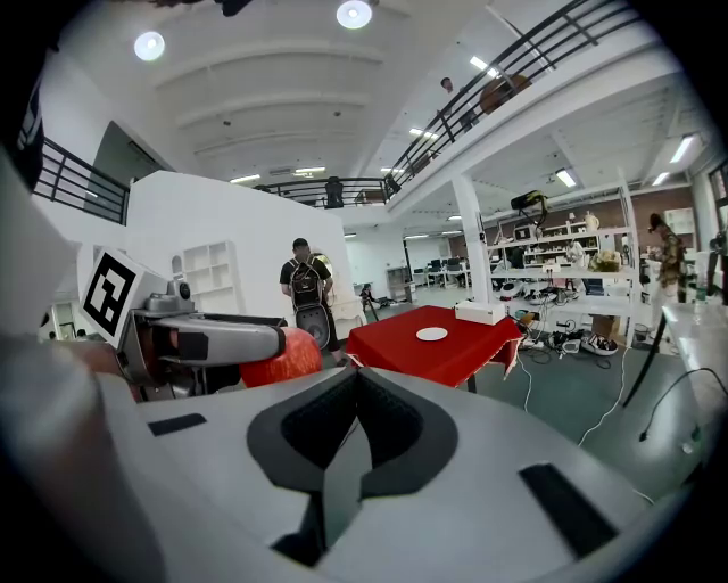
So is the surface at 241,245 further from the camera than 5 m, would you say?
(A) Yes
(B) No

B

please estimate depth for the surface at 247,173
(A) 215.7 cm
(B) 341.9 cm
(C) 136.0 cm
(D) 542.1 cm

D

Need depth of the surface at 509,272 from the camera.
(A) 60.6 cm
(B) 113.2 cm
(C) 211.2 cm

C

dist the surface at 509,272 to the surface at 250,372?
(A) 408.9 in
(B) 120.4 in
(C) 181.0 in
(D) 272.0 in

B

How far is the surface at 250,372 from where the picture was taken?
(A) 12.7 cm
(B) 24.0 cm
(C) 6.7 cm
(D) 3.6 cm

A

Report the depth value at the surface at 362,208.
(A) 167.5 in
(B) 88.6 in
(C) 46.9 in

A

